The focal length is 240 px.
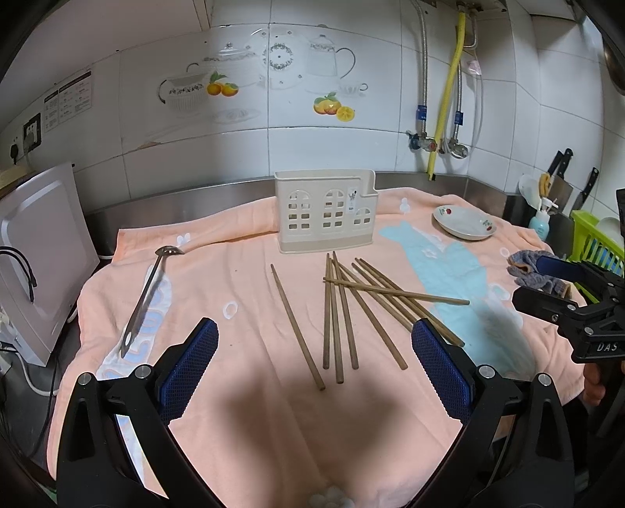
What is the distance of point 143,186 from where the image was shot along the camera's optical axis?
0.421 m

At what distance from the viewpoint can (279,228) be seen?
17.37 inches

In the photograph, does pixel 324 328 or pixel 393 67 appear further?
pixel 393 67

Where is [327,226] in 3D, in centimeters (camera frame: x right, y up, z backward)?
(2.5, 4.9, -44.8)

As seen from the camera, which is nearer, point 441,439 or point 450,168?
point 441,439

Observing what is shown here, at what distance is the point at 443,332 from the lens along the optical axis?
11.18 inches

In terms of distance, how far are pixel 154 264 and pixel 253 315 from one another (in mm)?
224

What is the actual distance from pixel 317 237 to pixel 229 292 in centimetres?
19.3

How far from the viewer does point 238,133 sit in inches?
17.28

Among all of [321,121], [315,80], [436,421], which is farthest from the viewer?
[321,121]

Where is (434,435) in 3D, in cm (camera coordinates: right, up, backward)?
(12.4, -19.0, -17.2)

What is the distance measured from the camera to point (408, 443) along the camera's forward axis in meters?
0.171

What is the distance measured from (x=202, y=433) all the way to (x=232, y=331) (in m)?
0.145

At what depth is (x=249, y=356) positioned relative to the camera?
0.263m

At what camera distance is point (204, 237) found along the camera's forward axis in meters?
0.455

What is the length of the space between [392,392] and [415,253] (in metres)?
0.319

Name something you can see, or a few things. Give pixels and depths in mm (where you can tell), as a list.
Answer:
- white appliance (35, 250)
- metal ladle (141, 302): 308 mm
- peach towel (242, 274): 398 mm
- cream utensil holder (326, 211): 429 mm
- green rack (593, 242)

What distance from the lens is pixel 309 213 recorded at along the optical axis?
42.5 cm
